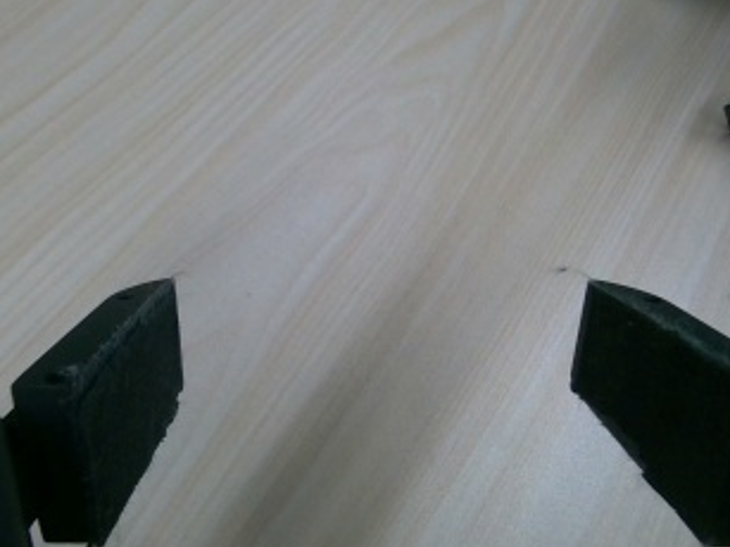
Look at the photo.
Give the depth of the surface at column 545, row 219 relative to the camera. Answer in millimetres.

About 207 millimetres

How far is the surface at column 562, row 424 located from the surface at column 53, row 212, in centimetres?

About 19.9 centimetres

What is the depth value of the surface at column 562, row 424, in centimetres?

About 17.8 centimetres

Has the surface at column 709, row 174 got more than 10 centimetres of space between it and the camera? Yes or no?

Yes

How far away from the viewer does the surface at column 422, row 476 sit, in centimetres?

About 16.7 centimetres

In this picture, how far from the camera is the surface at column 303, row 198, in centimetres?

About 20.1 centimetres

